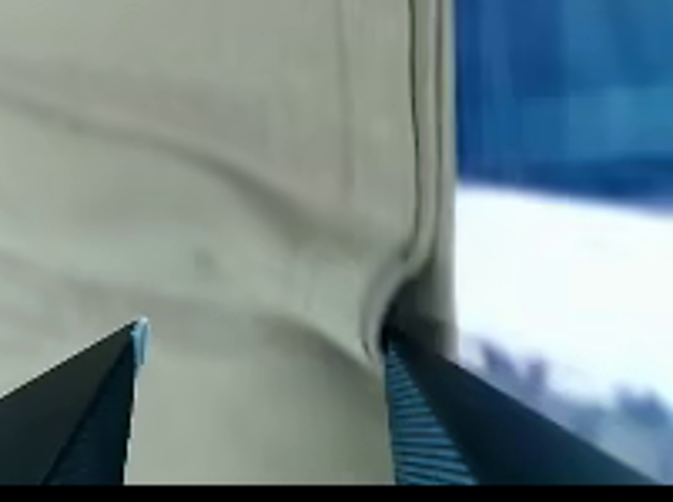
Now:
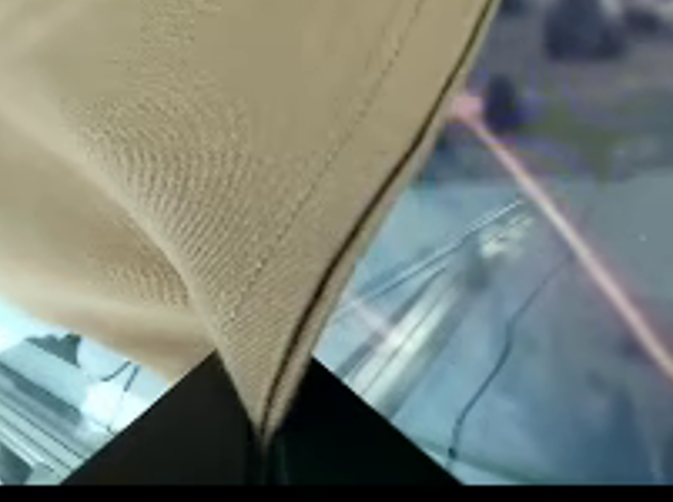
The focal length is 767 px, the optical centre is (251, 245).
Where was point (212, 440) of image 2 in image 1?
on the gripper
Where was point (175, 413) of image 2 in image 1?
on the gripper
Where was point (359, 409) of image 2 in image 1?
on the gripper
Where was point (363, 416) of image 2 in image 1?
on the gripper
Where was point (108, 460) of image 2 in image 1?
on the gripper
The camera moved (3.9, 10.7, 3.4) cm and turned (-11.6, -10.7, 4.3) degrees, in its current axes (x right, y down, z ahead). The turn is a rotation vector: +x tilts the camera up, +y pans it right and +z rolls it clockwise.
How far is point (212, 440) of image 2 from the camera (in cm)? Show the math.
Same point in image 1: it moves with the camera, so can't triangulate
Depth by eye: about 13.3 cm
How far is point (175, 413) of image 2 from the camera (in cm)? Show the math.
Same point in image 1: it moves with the camera, so can't triangulate
Depth by eye: about 14.2 cm
